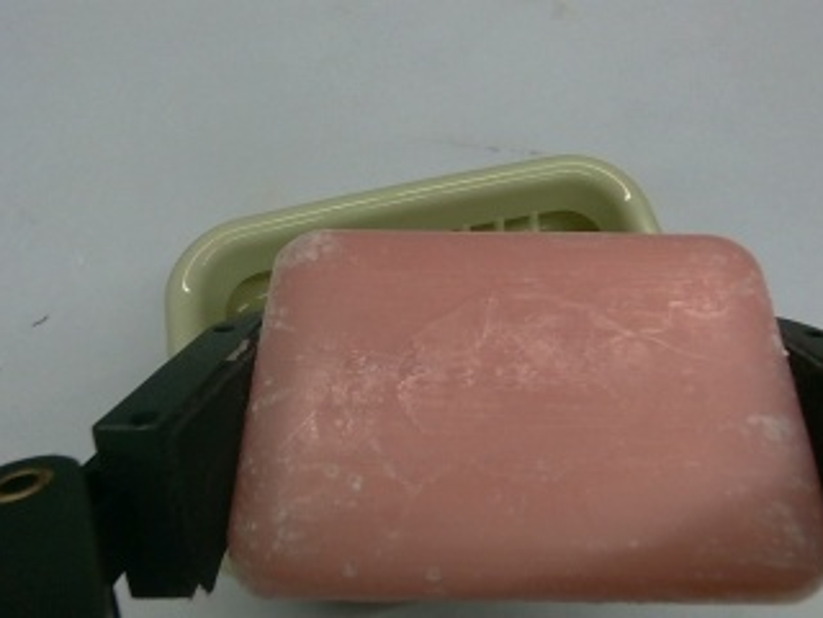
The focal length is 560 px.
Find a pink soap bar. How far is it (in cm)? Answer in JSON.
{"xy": [525, 439], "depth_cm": 7.0}
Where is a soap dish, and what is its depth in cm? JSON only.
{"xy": [559, 194], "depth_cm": 15.1}
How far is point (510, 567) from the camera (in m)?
0.065
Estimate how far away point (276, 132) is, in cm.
19.1
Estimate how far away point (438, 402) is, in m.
0.072
